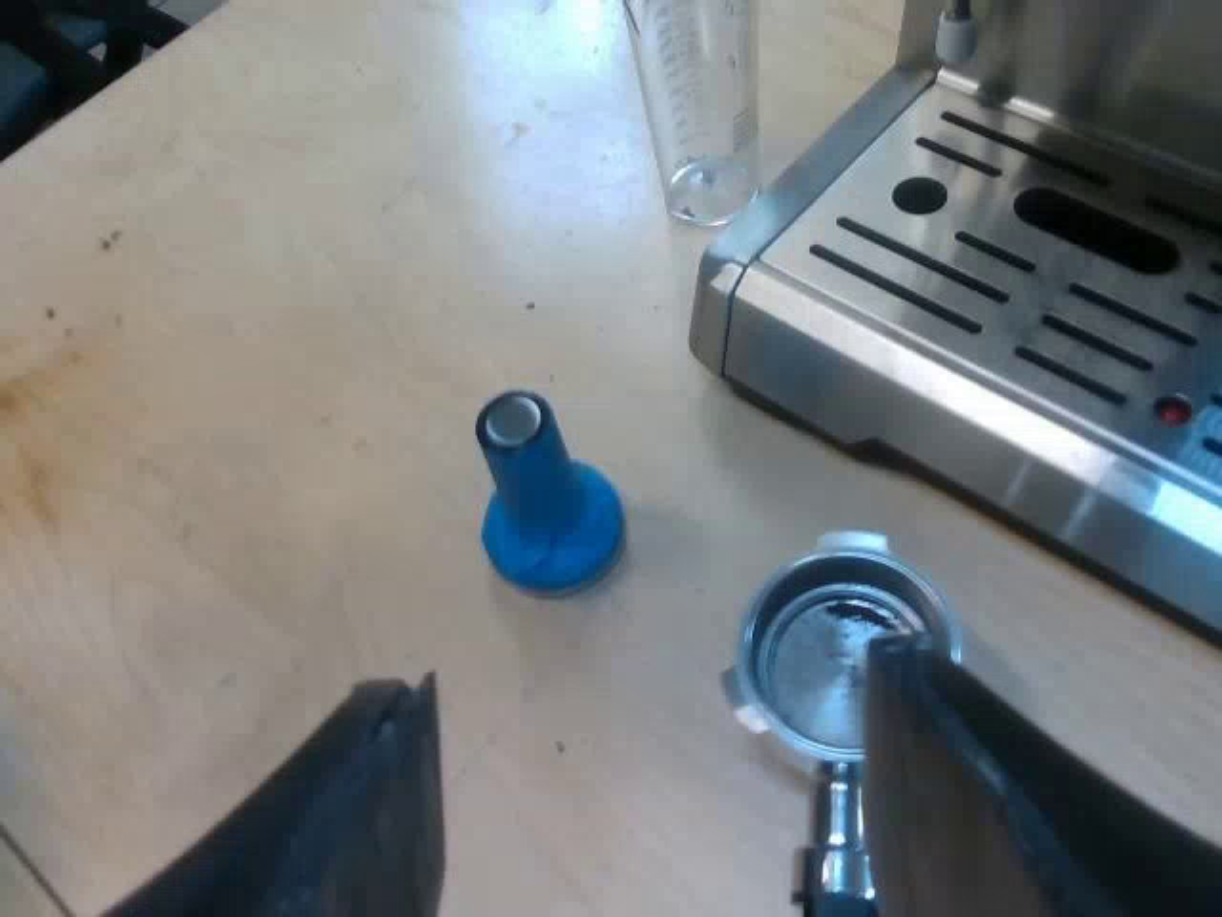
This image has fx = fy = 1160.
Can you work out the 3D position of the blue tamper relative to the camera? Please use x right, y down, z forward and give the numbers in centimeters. [-2.6, 0.8, 37.6]
